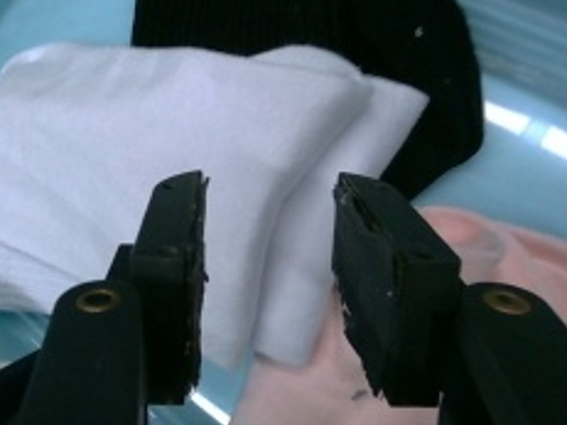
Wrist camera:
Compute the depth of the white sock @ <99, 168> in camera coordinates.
0.159 meters
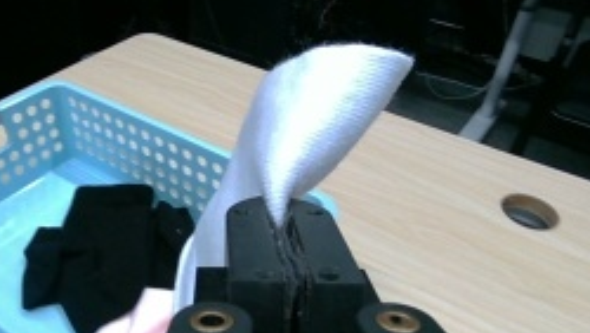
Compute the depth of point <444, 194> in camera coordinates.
0.502 meters
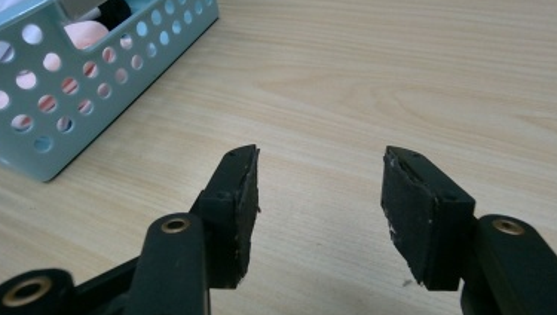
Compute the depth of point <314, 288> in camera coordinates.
0.135 meters
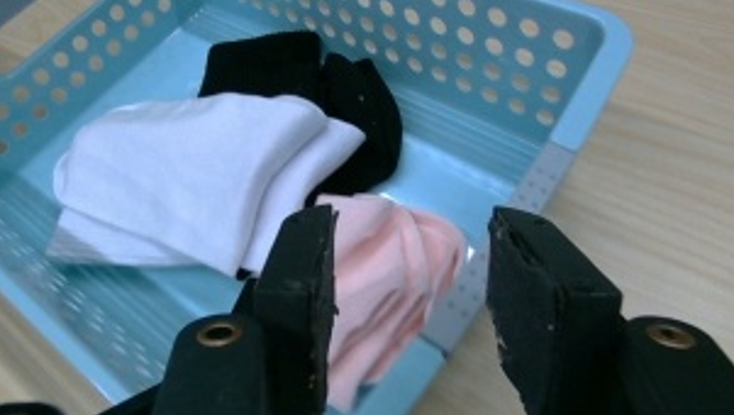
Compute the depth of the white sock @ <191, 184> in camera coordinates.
0.248 meters
